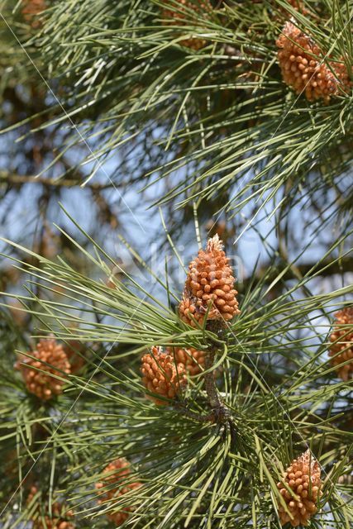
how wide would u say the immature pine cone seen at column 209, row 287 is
~1.2 inches.

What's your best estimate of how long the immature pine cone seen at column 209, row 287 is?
~2.1 inches.

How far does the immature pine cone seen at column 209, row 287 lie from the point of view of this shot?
~29.1 inches.

